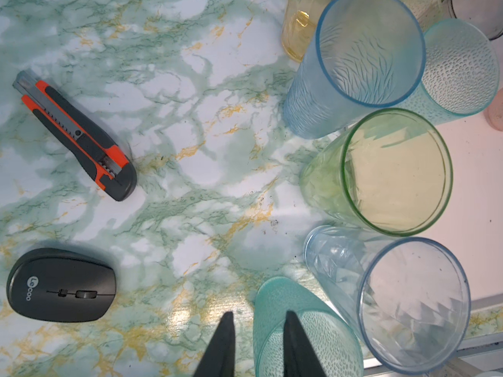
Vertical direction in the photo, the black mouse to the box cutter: up.
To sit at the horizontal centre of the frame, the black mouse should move right.
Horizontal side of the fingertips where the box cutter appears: left
